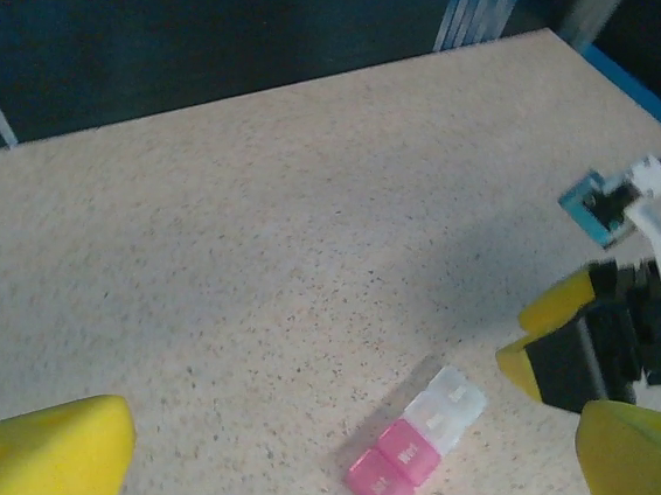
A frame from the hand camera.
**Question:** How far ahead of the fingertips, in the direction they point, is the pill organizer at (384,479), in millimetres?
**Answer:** 129

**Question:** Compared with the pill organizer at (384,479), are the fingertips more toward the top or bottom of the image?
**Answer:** top

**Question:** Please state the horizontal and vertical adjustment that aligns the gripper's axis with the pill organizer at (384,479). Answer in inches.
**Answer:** 0.8 to the right / 7.4 down

